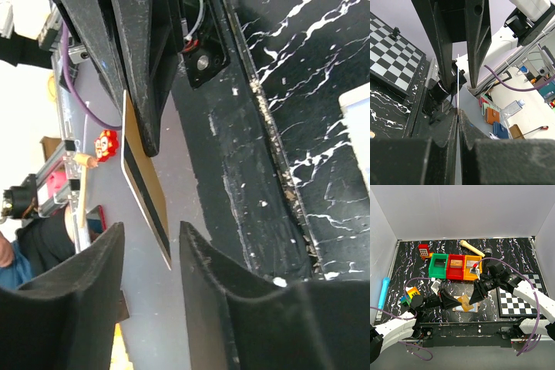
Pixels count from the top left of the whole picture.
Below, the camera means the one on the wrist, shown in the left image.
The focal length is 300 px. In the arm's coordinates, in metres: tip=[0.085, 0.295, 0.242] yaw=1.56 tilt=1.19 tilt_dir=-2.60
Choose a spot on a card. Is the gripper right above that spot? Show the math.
Card: pixel (142, 179)
Spot straight below the gripper: (340, 216)
Error right in the image ≈ 0.004 m
Error up in the image ≈ 0.023 m
Image right, in the arm's axes = (cos(yaw), sin(yaw)) = (cos(1.56), sin(1.56)) = (0.011, 1.000)
Image up, in the arm's axes = (-sin(yaw), cos(yaw)) = (-1.000, 0.011)
Move = error right * image right + error up * image up = 0.004 * (0.011, 1.000) + 0.023 * (-1.000, 0.011) = (-0.023, 0.004) m
Goal = tip + move = (0.085, 0.295) + (-0.023, 0.004) = (0.062, 0.299) m
Length of the move = sqrt((-0.023)^2 + 0.004^2) = 0.023 m
Lined up (within 0.02 m)? 0.023 >= 0.02, so no
